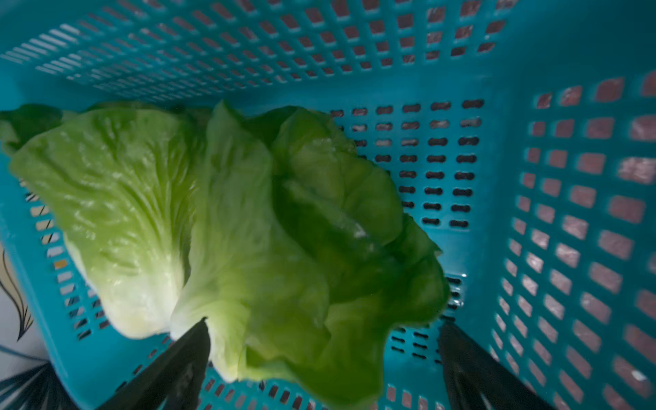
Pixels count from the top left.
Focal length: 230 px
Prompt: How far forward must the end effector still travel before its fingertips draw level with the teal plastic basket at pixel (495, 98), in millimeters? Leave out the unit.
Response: 64

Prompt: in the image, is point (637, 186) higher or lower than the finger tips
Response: higher

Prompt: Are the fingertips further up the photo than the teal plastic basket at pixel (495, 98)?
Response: no

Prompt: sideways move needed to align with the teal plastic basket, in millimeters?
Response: 86 to the right

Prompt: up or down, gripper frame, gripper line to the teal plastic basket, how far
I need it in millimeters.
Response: 79 up

